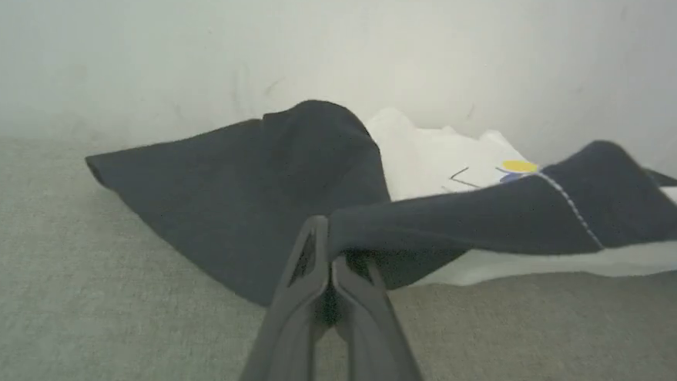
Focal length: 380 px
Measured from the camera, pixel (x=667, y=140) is 46.4 cm away.
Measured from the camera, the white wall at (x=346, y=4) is 32.6 cm away.
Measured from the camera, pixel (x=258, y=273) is 20.3 cm away.
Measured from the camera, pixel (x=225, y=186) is 23.9 cm away.
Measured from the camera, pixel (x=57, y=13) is 31.7 cm away.
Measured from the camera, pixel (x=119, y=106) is 38.7 cm away.
